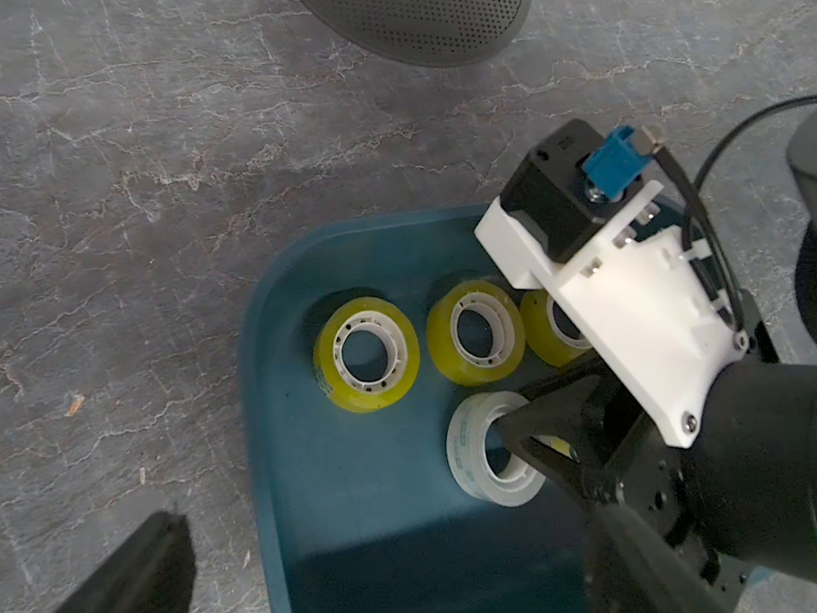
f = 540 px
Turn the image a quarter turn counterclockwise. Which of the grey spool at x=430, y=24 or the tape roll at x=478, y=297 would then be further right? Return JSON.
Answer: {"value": "the tape roll"}
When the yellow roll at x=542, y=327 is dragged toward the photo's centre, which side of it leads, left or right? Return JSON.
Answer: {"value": "left"}
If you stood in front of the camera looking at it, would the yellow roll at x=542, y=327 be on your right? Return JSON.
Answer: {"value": "no"}
